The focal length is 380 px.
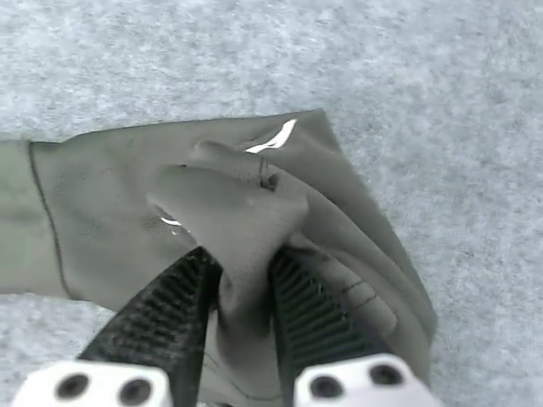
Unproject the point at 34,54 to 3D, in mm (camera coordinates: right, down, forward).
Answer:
(-118, -73, 196)

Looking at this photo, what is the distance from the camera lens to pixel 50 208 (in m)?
0.189

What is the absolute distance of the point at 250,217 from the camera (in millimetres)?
119

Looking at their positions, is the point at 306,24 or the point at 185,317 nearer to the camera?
the point at 185,317

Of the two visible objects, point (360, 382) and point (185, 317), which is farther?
point (185, 317)

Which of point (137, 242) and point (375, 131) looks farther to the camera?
point (375, 131)

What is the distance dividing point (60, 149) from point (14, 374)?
0.120m

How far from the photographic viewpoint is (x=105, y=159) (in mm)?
195

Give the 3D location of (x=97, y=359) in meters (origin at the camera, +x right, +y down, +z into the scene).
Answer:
(-0.035, 0.033, 0.080)

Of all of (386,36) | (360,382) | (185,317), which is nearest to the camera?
(360,382)

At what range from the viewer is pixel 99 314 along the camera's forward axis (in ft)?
0.665

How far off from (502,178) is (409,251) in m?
0.068

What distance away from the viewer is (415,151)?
214 millimetres

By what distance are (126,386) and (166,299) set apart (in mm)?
29

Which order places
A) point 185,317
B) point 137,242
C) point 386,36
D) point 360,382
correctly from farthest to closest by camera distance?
point 386,36
point 137,242
point 185,317
point 360,382

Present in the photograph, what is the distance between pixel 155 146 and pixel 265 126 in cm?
5.8

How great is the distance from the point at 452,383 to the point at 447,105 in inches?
6.20

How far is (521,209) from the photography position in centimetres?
22.1

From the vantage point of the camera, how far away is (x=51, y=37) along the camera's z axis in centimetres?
19.6

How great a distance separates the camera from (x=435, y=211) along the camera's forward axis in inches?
8.52

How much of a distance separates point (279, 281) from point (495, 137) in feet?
0.561

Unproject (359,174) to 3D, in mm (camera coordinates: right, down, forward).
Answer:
(51, -13, 212)

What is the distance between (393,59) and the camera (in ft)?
0.689
